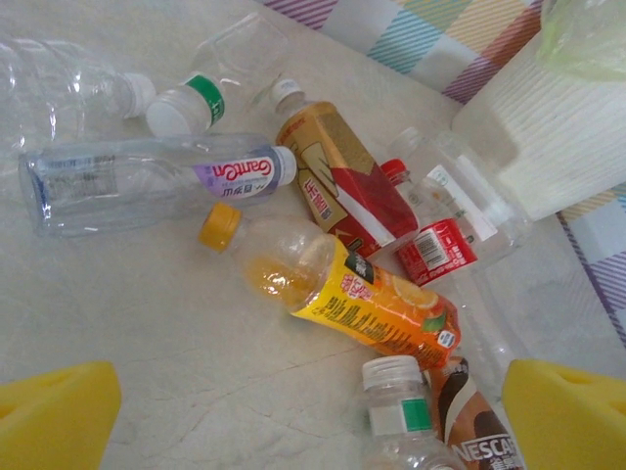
Work out how far the gripper fingertips are from the red label at pixel [337, 176].
0.231 m.

Operator here: in the gripper camera, should I jog up or down to aim at the brown coffee bottle at pixel [485, 446]?
Down.

How far off is the purple label at pixel [237, 176] from whoever took this picture?
0.260 m.

How far is the orange juice bottle at pixel [357, 299] from the end effector fingertips?
0.169 m.

Camera distance of the brown coffee bottle at pixel [485, 446]?
0.256 m.

Do we move right or left to line up with the brown coffee bottle at pixel [485, 446]?
Right.

